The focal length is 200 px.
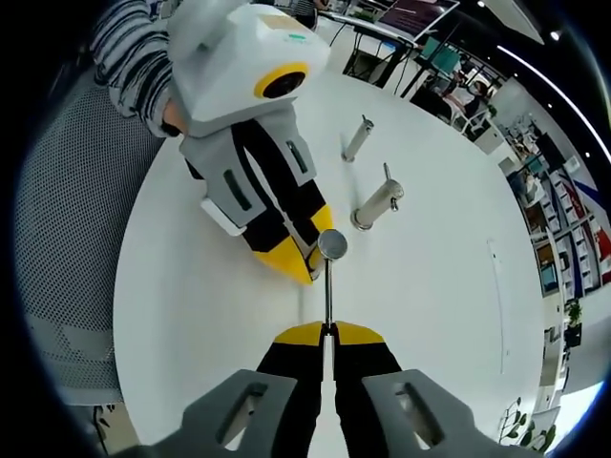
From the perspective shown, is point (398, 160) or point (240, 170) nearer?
point (240, 170)

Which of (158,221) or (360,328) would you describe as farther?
(158,221)

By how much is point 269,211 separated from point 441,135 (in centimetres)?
54.9

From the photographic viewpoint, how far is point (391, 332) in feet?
0.576

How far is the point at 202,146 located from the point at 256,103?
0.037 metres

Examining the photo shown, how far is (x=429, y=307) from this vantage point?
0.658 feet

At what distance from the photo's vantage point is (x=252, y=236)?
11.8 cm

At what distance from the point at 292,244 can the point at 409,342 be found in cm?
16.3

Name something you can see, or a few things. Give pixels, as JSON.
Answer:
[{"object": "cotter pin", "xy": [327, 288]}]

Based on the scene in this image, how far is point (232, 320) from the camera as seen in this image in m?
0.140

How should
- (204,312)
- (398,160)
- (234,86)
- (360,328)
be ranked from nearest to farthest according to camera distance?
1. (234,86)
2. (360,328)
3. (204,312)
4. (398,160)

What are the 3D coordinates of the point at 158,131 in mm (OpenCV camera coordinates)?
(-114, -73, 97)

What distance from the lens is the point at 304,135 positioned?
24.8 centimetres

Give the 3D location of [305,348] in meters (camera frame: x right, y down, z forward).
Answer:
(-0.005, 0.050, 0.077)

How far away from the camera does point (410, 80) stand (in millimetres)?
1348

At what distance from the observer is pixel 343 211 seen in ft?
0.704

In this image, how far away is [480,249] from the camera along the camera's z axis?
11.27 inches
